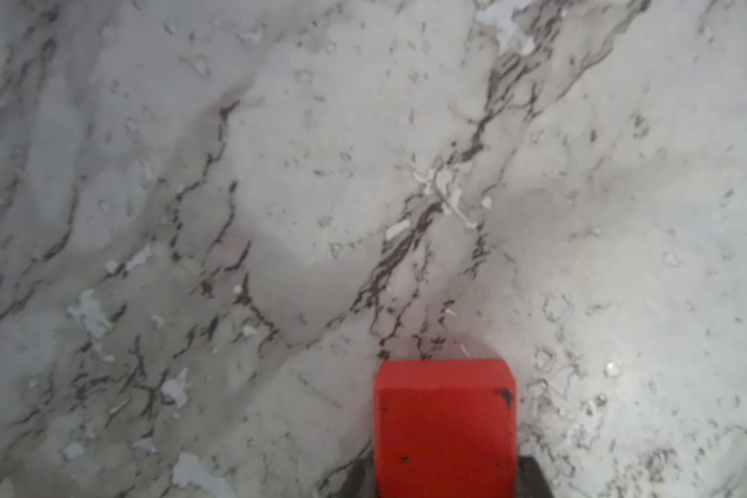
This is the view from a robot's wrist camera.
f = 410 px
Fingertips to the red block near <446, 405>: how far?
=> 1.0 in.
